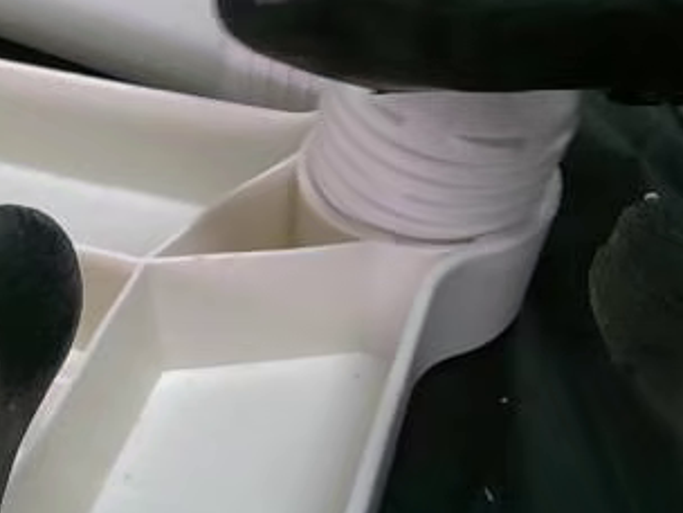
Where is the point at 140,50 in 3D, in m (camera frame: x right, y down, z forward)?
(-0.053, -0.054, 0.237)

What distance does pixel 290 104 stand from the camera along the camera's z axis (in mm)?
224

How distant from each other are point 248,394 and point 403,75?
7.3cm

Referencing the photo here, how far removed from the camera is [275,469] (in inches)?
6.45

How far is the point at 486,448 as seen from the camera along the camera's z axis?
19.3cm

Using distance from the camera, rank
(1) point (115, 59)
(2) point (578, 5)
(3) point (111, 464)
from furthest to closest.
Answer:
(1) point (115, 59), (3) point (111, 464), (2) point (578, 5)

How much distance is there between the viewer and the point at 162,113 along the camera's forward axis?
203mm

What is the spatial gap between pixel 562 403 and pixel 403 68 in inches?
3.91

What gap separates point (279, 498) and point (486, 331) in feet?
0.20

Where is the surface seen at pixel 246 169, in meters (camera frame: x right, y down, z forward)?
(-0.022, -0.020, 0.205)

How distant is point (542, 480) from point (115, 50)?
5.90 inches

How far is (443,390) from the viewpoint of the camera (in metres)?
0.20

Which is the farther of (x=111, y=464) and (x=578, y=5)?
(x=111, y=464)

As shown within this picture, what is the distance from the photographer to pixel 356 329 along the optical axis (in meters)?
0.18

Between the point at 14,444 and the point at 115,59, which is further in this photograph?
the point at 115,59

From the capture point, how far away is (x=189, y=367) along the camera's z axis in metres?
0.18

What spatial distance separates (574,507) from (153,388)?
3.28 inches

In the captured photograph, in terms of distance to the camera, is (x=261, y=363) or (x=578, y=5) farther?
(x=261, y=363)

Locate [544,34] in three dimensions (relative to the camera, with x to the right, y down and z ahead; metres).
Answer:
(0.027, -0.029, 0.122)

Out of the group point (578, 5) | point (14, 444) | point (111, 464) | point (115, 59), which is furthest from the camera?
point (115, 59)

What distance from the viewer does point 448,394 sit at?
0.20 metres

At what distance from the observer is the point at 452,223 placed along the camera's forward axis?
169mm
